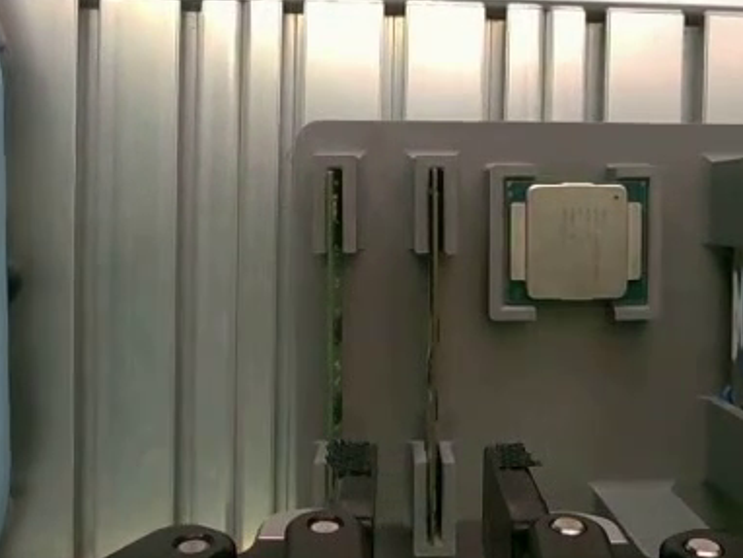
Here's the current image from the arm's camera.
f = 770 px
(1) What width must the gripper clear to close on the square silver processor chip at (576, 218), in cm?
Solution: 3.8 centimetres.
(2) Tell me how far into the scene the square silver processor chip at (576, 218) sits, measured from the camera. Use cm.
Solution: 28.3 centimetres.
